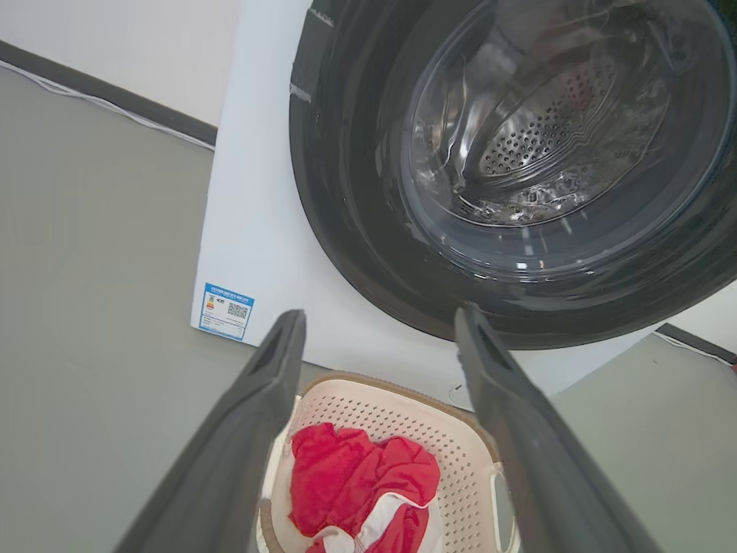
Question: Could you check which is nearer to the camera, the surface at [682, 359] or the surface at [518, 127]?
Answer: the surface at [518, 127]

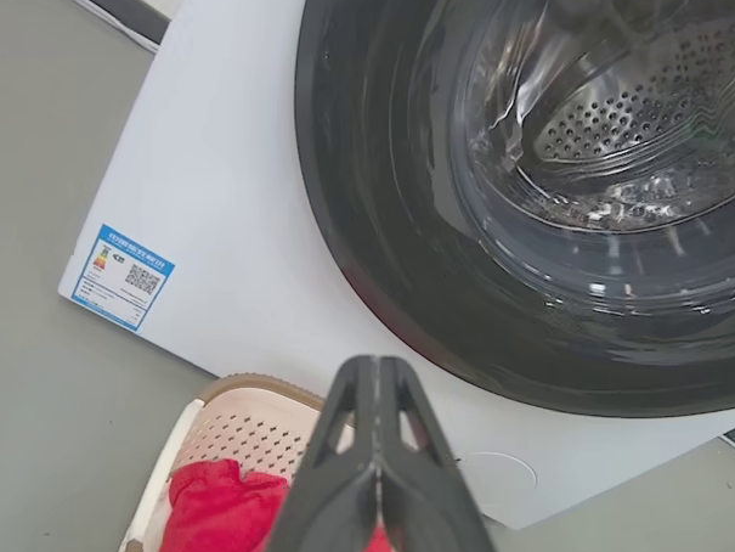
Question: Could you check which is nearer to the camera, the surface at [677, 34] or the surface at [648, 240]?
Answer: the surface at [677, 34]

